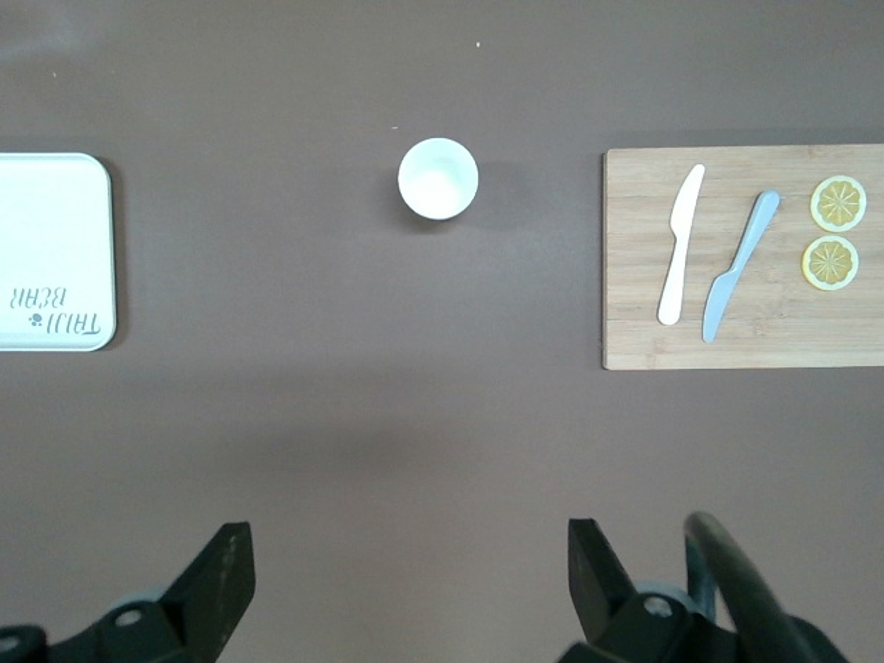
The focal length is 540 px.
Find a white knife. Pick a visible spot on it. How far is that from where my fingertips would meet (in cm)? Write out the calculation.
Where the fingertips would meet: at (410, 528), depth ≈ 16.4 cm
White knife: at (685, 200), depth ≈ 56.8 cm
Ahead = object depth - fingertip depth = 56.8 - 16.4 = 40.4 cm
Right of the fingertips ≈ 26.8 cm
Down from the fingertips ≈ -20.2 cm
Distance = √(ahead² + right² + down²) = √(40.4² + 26.8² + (-20.2)²) = 52.5 cm
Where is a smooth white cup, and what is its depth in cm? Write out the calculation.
Position in the image: (437, 171)
Edges: (437, 138), (437, 220)
Span in pixels = 220 - 138 = 82 px
True span ≈ 7.8 cm
Distance from the camera = focal length × true span / span in pixels = 540 × 7.8 / 82 = 51.4 cm
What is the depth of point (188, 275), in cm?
60.2
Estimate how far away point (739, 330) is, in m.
0.578
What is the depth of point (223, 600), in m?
0.129
